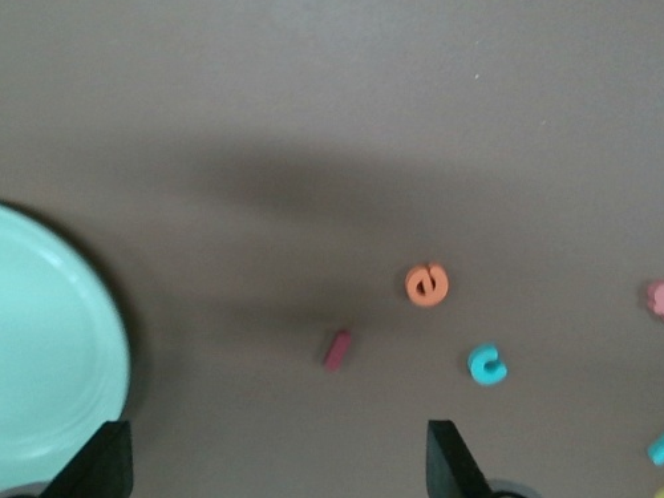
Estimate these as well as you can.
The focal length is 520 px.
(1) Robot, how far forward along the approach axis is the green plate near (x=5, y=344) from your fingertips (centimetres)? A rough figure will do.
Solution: About 16cm along the axis.
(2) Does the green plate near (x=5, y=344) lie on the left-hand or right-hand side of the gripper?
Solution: Confirmed: left.
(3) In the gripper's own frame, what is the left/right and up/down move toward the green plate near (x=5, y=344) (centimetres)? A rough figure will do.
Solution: Move the gripper 19cm to the left and 2cm down.
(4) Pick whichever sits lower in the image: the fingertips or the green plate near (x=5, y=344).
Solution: The fingertips are lower in the image.
